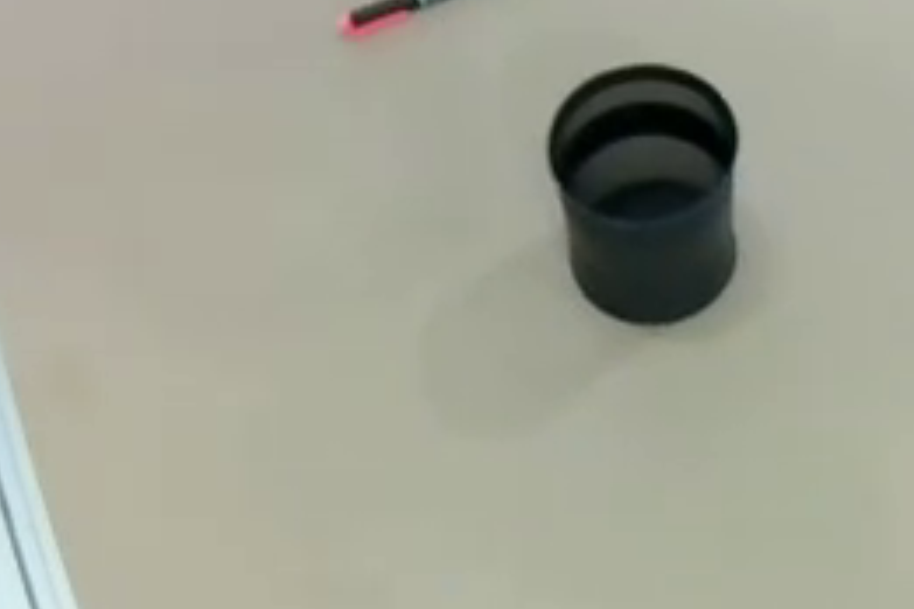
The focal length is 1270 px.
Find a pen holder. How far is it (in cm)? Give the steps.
Location: (646, 141)
Opposite edges: (642, 68), (642, 323)
Apparent size = 323 − 68 = 255 px
Real size ≈ 11.9 cm
Depth = focal length × real size / apparent size = 1270 × 11.9 / 255 = 59.3 cm
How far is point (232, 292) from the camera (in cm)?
63.7
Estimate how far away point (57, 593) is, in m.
0.726
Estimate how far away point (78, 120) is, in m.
0.687
